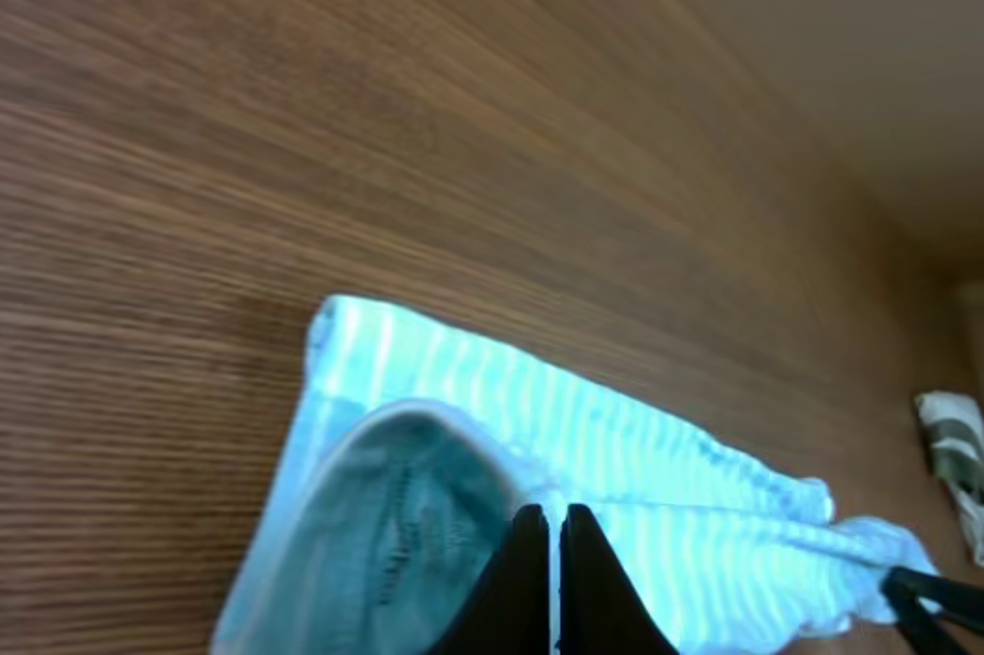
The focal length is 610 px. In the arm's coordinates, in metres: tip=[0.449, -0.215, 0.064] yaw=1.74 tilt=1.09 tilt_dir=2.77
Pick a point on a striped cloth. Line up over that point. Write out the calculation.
Striped cloth: at (757, 573)
Spot straight below the gripper: (364, 546)
Offset right in the picture: about 0.149 m
Offset up in the picture: about -0.004 m
Picture right, in the arm's axes = (cos(yaw), sin(yaw)) = (cos(1.74), sin(1.74)) = (-0.168, 0.986)
Picture up, in the arm's axes = (-sin(yaw), cos(yaw)) = (-0.986, -0.168)
Move = offset right * picture right + offset up * picture up = 0.149 * (-0.168, 0.986) + (-0.004) * (-0.986, -0.168) = (-0.021, 0.148) m
Goal = tip + move = (0.449, -0.215) + (-0.021, 0.148) = (0.428, -0.067) m
Length of the move = sqrt((-0.021)^2 + 0.148^2) = 0.149 m
Lined up already (within 0.02 m)? 0.149 >= 0.02, so no
